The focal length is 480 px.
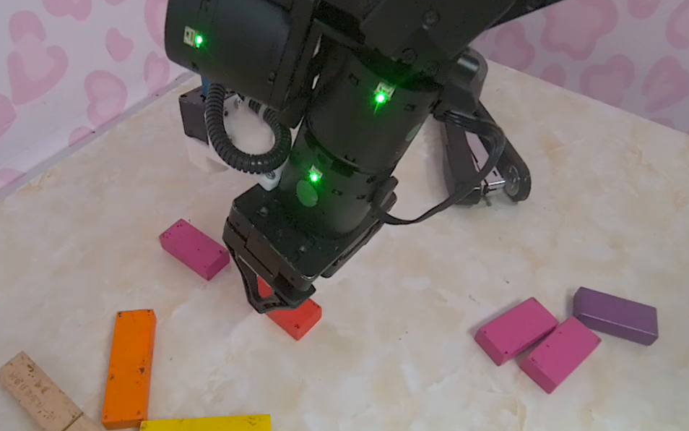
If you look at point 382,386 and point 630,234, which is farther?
point 630,234

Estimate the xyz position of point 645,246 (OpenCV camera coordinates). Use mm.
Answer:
(279, 31, 474)

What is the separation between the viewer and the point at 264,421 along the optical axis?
0.319 m

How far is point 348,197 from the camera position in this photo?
23.8 centimetres

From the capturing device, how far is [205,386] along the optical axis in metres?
0.350

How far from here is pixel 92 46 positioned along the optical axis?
1.771ft

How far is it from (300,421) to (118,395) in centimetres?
13.2

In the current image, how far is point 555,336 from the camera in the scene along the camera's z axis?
37.9cm

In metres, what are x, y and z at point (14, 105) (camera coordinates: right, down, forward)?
(-0.336, -0.102, 0.489)

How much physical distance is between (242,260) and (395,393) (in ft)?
0.521

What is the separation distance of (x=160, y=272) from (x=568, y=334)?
0.342m

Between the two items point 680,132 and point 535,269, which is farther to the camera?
point 680,132

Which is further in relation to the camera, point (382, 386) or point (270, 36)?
point (382, 386)

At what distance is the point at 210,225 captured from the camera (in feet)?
1.512

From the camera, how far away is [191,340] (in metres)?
0.376

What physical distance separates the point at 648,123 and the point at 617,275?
243 mm

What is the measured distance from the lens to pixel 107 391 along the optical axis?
327mm

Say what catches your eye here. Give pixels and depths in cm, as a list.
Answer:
- orange block (128, 368): 34.0 cm
